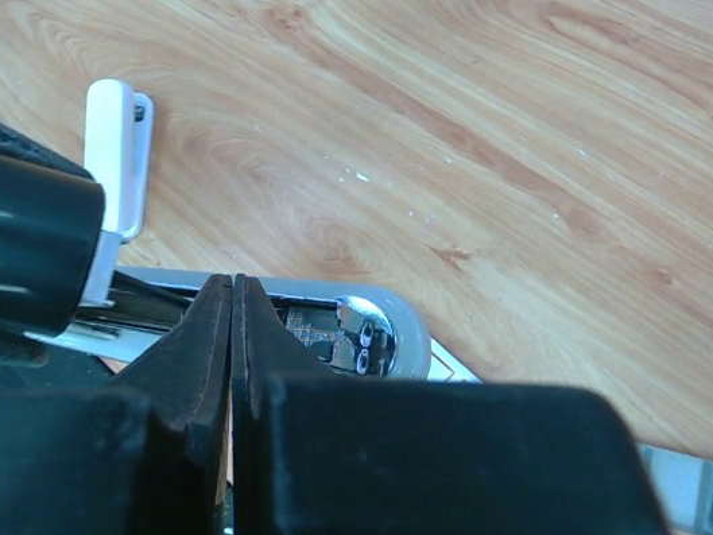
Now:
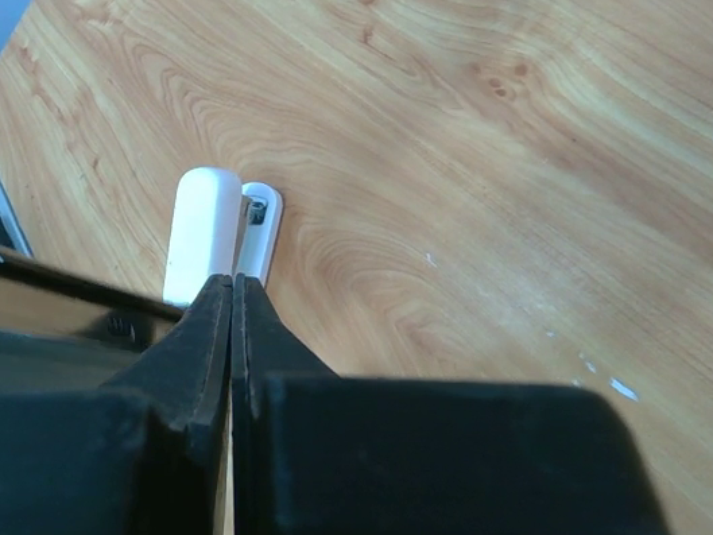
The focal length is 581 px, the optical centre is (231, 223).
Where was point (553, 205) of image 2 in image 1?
[321, 89]
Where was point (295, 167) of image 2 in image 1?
[159, 81]
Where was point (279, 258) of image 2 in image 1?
[156, 142]
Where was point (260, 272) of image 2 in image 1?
[146, 153]
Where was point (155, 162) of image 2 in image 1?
[36, 87]
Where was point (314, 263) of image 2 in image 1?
[183, 142]
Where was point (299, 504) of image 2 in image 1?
on the gripper
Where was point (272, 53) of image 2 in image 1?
[129, 1]
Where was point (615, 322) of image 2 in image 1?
[355, 145]
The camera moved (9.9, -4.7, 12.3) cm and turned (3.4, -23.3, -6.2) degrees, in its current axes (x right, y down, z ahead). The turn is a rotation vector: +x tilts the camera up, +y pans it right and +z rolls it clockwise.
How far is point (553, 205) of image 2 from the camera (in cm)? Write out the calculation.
Same point in image 1: (321, 89)
Lens distortion: small
Corrected for the turn = (321, 89) rotated by (-3.4, 23.3, 6.2) degrees = (608, 132)
Parallax in y = 132 - 205 = -73 px
Pixels from centre = 132 - 223 = -91 px
Depth = (focal length * move down - pixels from centre * move ahead) / parallax = (581 * (-4.7) - (-91) * 12.3) / (-73) = (-2730.7 - (-1119.3)) / (-73) = -1611.4 / (-73) = 22.1 cm
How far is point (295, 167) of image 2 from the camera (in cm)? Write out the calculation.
Same point in image 1: (159, 81)
Lens distortion: small
Corrected for the turn = (159, 81) rotated by (-3.4, 23.3, 6.2) degrees = (414, 119)
Parallax in x = 414 - 295 = 119 px
Pixels from centre = 414 - 231 = 183 px
Depth = (focal length * move right - pixels from centre * move ahead) / parallax = (581 * 9.9 - 183 * 12.3) / 119 = (5751.9 - 2250.9) / 119 = 3501 / 119 = 29.4 cm
